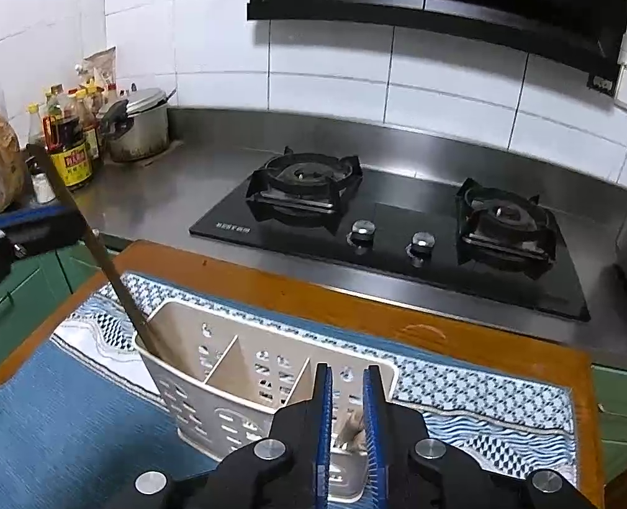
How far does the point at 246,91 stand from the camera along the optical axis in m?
1.01

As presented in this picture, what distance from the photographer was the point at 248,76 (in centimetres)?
98.6

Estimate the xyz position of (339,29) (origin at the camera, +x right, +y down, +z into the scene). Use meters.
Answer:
(0.056, -0.565, 0.839)

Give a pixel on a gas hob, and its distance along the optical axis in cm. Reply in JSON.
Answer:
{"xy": [393, 230], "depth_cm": 72.2}

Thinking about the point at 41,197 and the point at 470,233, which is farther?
the point at 41,197

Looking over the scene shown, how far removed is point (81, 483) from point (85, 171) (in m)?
0.86

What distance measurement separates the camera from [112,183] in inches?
35.68

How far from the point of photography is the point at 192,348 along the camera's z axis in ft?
1.05

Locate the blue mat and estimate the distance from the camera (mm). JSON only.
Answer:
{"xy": [94, 447], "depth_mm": 317}

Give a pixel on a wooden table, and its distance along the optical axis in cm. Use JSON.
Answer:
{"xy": [465, 330], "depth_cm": 48.4}

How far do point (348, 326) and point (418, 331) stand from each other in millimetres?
93

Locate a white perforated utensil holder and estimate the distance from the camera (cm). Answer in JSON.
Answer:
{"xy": [244, 387], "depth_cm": 32.1}

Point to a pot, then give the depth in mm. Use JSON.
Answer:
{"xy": [138, 123], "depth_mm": 951}

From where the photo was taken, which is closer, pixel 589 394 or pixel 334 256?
pixel 589 394

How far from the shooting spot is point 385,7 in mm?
725

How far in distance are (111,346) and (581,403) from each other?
604 mm

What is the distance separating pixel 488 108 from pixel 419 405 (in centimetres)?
75.5

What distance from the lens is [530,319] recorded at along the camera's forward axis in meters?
0.53

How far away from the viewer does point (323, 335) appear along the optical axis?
471mm

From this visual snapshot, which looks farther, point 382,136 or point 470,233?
point 382,136

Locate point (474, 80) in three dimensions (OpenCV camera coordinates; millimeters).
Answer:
(378, -427, 796)

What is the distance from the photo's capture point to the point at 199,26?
0.94 metres
